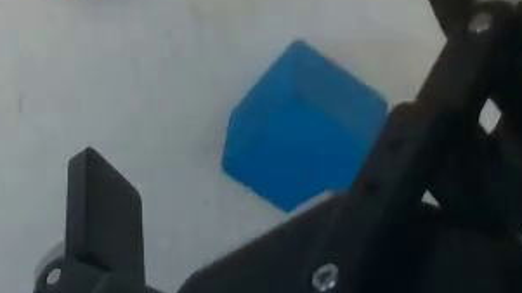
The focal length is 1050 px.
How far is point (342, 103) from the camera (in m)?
0.44
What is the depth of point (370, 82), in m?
0.46
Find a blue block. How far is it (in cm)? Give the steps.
Location: (306, 127)
Edges: (260, 194), (344, 70)
Span in the image = √((344 − 260)² + (194 − 70)²) = 150 px
Actual span ≈ 6.6 cm
Depth = focal length × actual span ÷ span in the image = 1050 × 6.6 ÷ 150 = 46.2 cm
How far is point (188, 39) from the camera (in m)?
0.47
